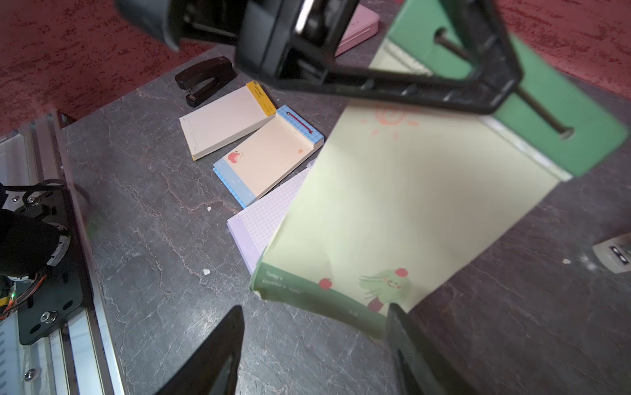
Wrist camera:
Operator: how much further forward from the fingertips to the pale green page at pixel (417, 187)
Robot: 2.7 cm.
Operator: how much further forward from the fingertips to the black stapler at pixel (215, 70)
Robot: 38.7 cm.
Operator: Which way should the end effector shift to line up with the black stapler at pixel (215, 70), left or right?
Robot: Left.
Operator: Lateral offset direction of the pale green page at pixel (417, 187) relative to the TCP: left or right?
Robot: Right.
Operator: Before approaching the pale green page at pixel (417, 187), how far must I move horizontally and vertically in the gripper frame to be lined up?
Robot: Right by 4.6 cm / up by 4.6 cm.
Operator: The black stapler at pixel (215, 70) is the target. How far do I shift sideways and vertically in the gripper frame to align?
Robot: Left by 17.7 cm / up by 9.4 cm.
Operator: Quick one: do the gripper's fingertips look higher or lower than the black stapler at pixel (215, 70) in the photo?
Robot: Lower.
